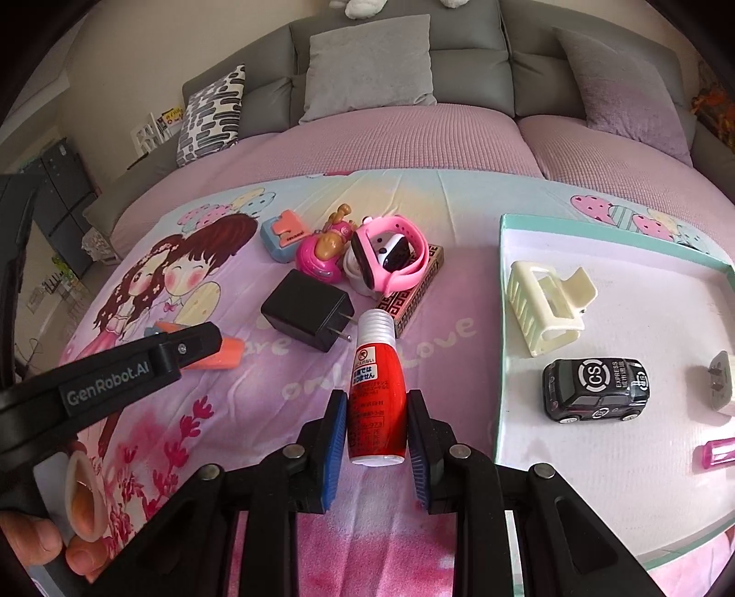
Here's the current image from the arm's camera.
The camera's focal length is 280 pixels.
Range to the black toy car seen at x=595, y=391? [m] 0.100 m
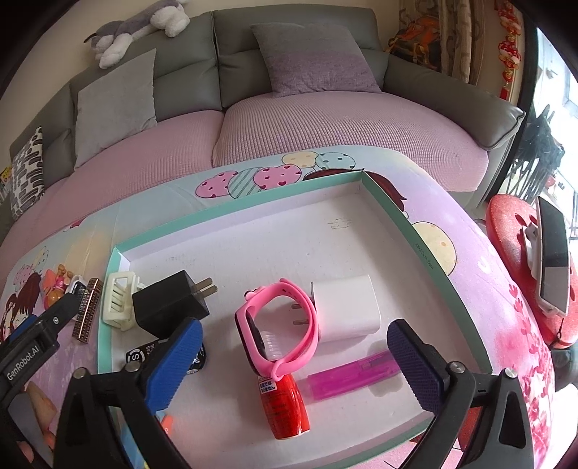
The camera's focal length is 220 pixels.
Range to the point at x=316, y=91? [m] 0.596 m
